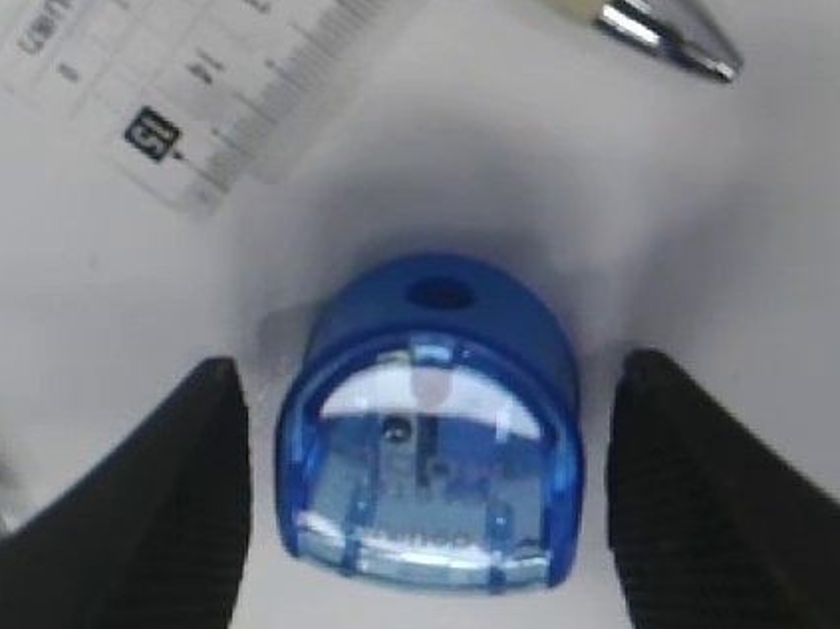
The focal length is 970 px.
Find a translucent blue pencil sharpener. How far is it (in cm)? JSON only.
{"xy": [429, 439], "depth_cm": 11.2}
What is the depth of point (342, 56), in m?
0.112
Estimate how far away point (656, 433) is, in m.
0.099
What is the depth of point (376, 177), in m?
0.118
